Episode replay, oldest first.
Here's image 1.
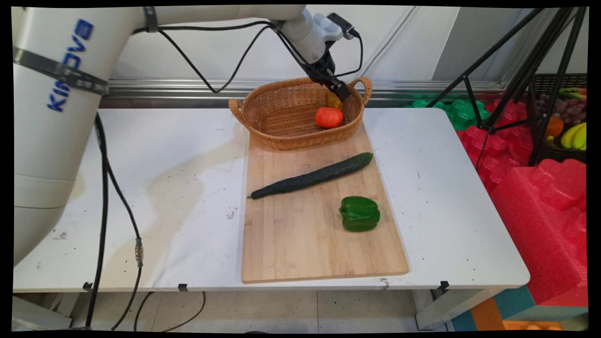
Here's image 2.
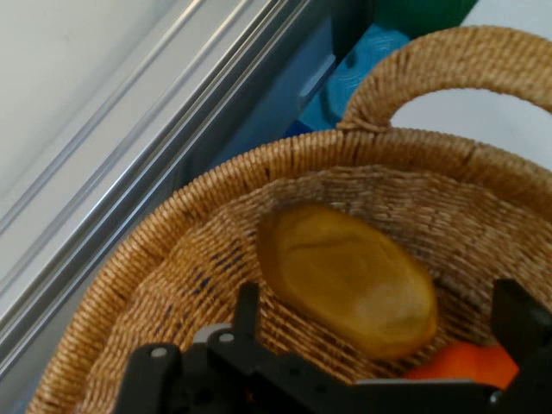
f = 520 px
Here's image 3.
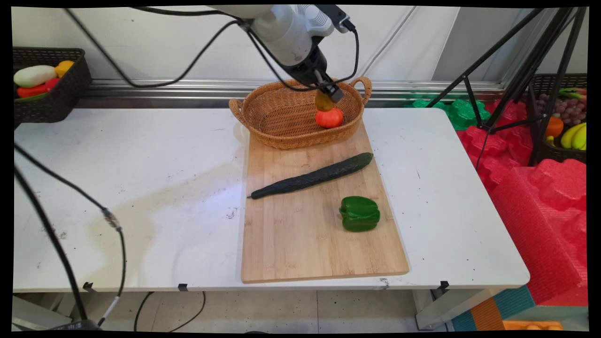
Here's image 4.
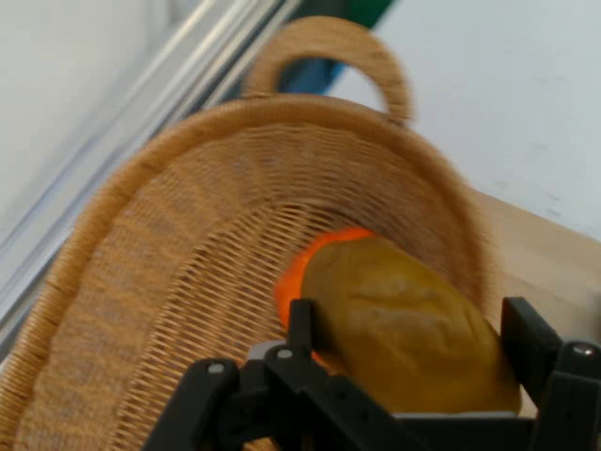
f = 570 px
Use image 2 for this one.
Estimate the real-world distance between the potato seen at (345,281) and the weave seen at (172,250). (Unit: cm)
Roughly 8.0 centimetres.

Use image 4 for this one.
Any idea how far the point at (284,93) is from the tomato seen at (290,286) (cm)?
Roughly 12.5 centimetres.

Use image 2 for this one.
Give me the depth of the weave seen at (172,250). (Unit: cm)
Roughly 23.8 centimetres.

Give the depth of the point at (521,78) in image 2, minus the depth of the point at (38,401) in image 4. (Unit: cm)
-17.3 centimetres.

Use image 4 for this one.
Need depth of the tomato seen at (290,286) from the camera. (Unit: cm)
Roughly 32.9 centimetres.

